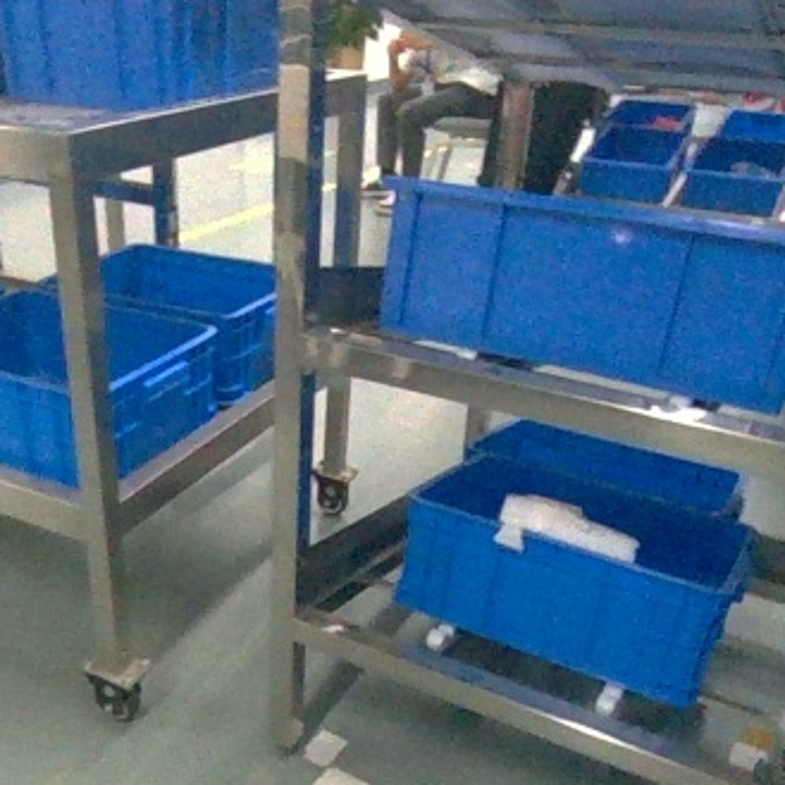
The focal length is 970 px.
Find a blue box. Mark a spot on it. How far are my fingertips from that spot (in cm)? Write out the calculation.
Where the fingertips would meet: at (382, 748), depth ≈ 10.0 cm
Blue box: at (643, 626), depth ≈ 119.1 cm
Ahead = object depth - fingertip depth = 119.1 - 10.0 = 109.1 cm
Right of the fingertips ≈ 41.6 cm
Down from the fingertips ≈ 9.7 cm
Total distance = sqrt(ahead^2 + right^2 + down^2) = sqrt(109.1^2 + 41.6^2 + 9.7^2) = 117.2 cm
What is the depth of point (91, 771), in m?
1.440
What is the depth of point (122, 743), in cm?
149.7
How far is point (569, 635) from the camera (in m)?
1.249
